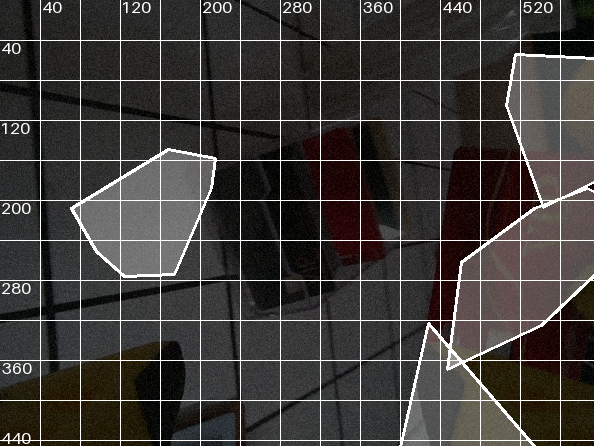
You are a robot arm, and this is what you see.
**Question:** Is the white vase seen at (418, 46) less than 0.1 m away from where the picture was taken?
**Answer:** no

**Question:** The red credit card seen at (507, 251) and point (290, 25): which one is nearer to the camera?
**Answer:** the red credit card seen at (507, 251)

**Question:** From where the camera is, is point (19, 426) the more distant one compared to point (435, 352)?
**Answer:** no

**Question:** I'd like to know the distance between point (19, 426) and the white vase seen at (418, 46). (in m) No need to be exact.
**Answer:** 0.28 m

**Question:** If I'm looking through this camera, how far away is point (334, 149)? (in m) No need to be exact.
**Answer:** 0.23 m

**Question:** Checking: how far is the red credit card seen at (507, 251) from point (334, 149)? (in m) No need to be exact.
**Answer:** 0.12 m

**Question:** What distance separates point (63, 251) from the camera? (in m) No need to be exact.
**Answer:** 0.17 m

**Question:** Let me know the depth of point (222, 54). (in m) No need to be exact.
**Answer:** 0.25 m

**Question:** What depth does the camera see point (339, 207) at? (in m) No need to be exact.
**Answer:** 0.23 m

